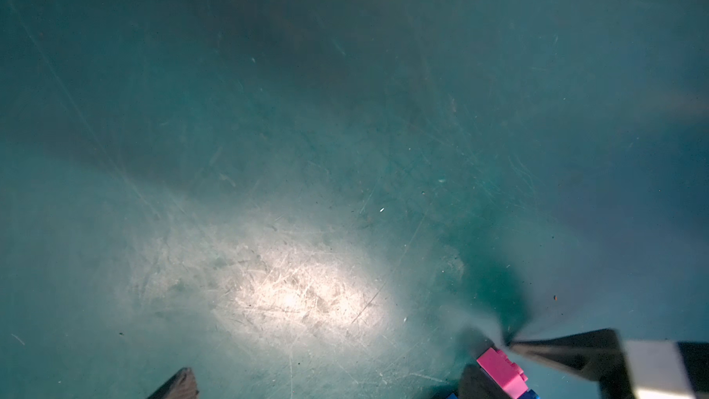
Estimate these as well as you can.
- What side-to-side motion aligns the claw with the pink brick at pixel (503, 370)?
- right by 16.3 cm
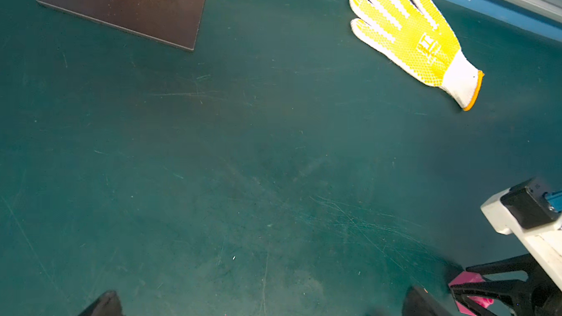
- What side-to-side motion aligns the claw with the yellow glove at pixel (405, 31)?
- right by 19.7 cm
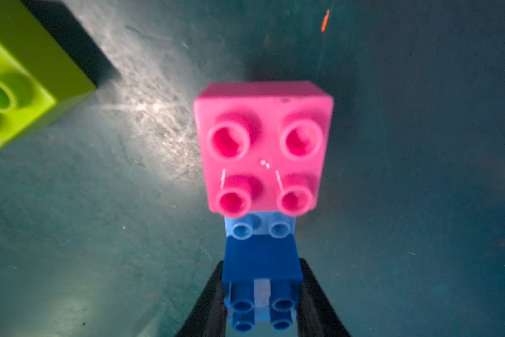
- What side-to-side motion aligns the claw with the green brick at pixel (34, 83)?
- left by 6.6 cm
